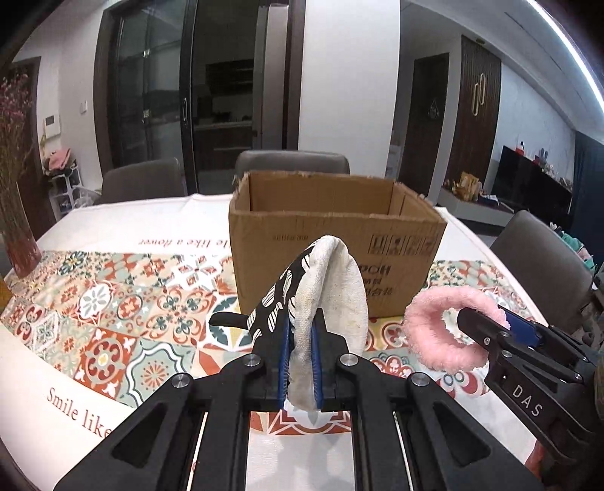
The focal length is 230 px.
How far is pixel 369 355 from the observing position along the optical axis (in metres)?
0.254

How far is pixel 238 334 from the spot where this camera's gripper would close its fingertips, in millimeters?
173

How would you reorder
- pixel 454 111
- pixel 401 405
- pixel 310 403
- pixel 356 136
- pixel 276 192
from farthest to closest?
pixel 454 111
pixel 356 136
pixel 276 192
pixel 310 403
pixel 401 405

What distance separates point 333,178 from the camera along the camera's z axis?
327 mm

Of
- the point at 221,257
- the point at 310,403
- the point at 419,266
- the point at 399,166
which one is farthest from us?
the point at 399,166

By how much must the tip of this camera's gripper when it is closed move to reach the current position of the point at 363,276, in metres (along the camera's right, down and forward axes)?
(0.070, -0.014, 0.118)

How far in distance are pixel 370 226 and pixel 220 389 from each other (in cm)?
19.0

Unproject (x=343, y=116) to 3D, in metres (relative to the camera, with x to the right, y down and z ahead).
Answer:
(0.265, -0.848, 1.203)

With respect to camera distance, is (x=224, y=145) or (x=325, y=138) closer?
(x=325, y=138)

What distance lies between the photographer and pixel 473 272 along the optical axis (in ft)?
1.298

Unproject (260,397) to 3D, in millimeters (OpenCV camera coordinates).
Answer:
(-12, 45, 63)

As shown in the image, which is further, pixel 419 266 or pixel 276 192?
pixel 276 192

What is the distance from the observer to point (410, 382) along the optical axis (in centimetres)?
6.2

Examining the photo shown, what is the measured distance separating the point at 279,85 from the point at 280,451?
1647 mm

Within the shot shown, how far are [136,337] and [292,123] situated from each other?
1.355 meters

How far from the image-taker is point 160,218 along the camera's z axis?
51.9 centimetres

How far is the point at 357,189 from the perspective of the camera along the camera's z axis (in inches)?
13.26

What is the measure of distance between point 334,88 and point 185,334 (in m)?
1.418

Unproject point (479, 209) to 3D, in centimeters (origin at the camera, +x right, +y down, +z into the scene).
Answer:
(194.7, -51.0, 192.3)

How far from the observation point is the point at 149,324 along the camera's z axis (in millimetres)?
267

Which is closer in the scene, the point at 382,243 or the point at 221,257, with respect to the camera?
the point at 382,243

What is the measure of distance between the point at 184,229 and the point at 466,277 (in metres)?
0.614

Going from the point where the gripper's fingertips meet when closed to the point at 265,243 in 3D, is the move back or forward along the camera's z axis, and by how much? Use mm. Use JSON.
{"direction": "forward", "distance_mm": 87}

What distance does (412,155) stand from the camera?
2.874m

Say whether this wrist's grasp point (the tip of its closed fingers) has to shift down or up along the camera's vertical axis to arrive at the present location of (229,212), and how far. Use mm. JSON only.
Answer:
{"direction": "up", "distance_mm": 75}

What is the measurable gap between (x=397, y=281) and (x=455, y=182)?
8.703 ft

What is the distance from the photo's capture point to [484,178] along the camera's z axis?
2.086 m
